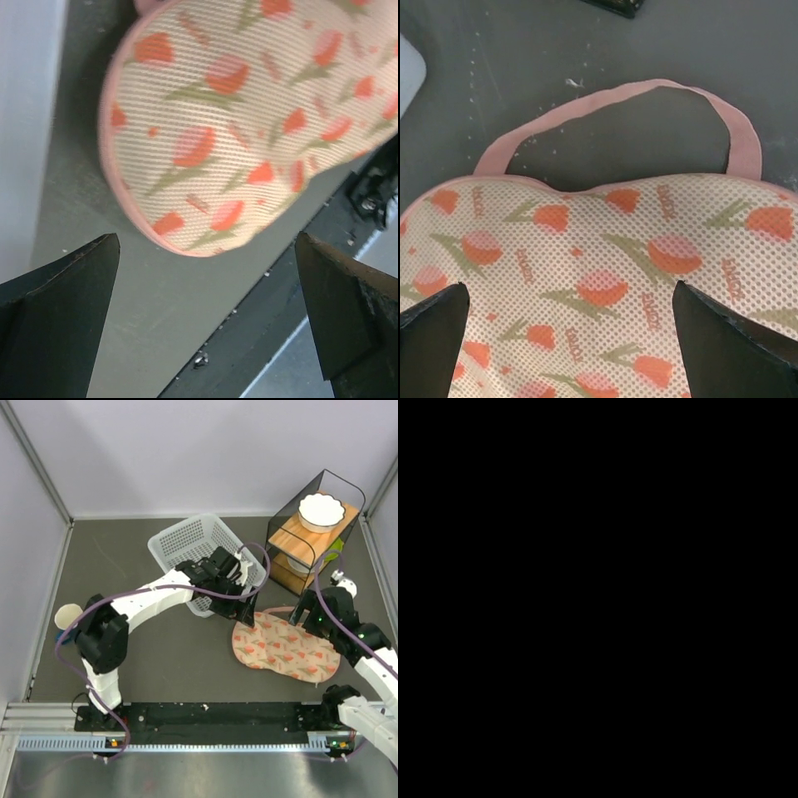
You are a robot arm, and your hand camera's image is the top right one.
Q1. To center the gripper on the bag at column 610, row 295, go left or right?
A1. Right

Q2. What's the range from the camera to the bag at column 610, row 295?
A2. Around 22.6 cm

